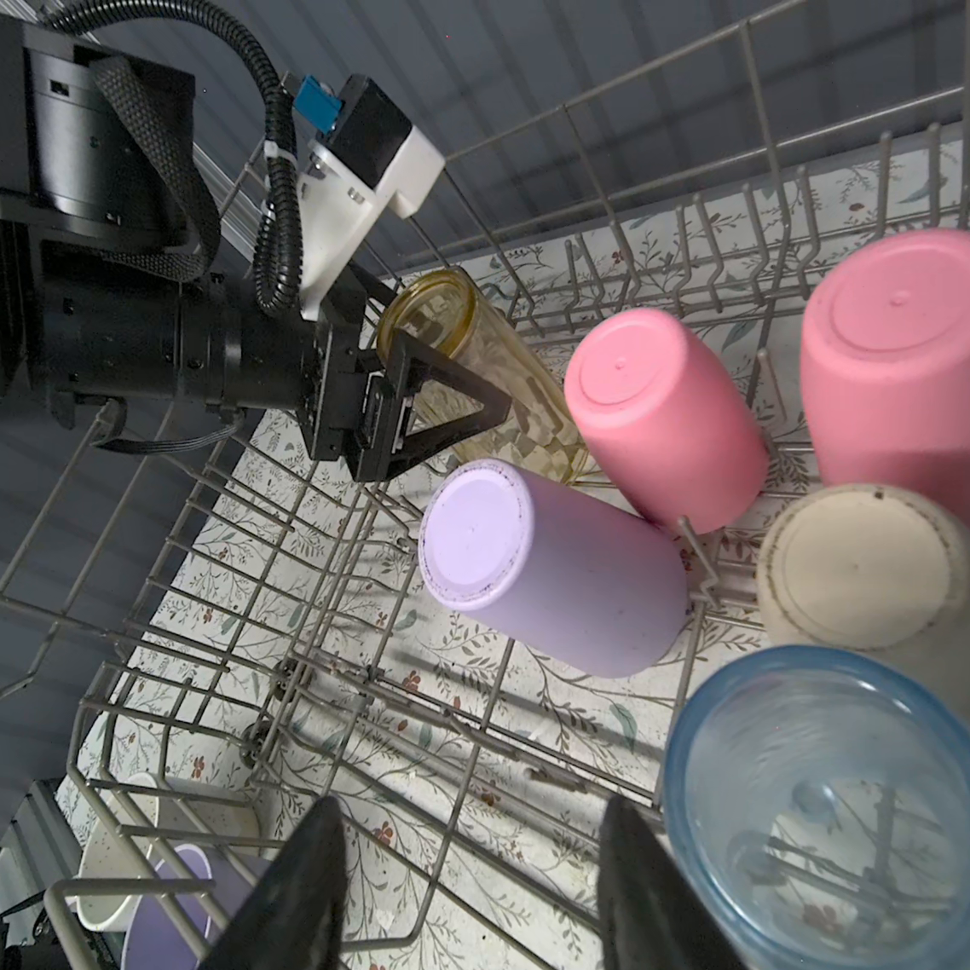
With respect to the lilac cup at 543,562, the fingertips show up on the left side of the frame.
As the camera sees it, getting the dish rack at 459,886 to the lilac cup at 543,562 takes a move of 35 millimeters right, 194 millimeters up and 122 millimeters back.
